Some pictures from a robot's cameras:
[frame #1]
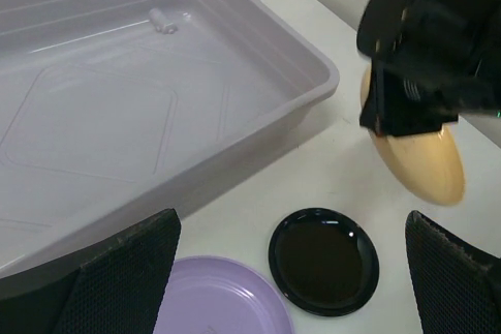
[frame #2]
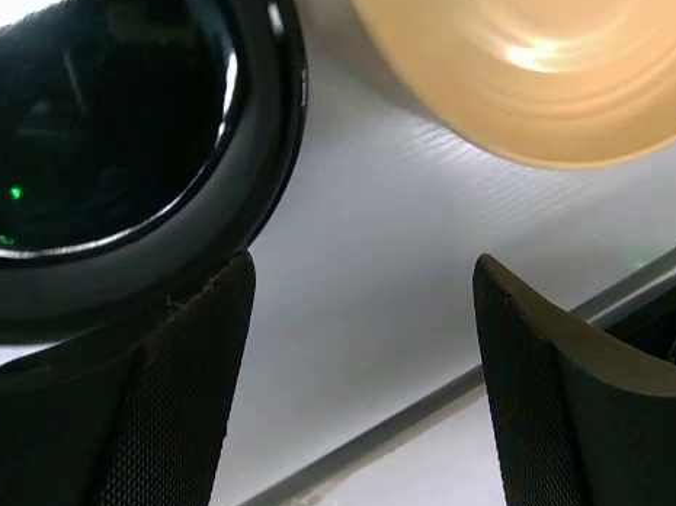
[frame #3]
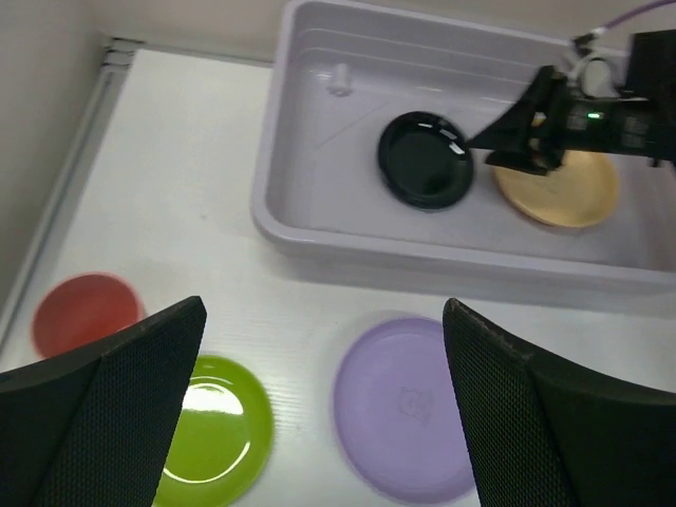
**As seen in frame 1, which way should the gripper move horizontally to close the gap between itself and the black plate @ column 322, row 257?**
right

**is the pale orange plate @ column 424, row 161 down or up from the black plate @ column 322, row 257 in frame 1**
up

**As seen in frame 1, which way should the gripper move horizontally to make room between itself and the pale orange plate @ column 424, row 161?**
left

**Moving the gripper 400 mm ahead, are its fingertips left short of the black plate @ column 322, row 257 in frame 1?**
nope

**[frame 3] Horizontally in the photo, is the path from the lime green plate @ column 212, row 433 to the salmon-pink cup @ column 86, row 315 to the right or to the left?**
left

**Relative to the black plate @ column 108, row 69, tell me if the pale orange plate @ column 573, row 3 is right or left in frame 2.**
right

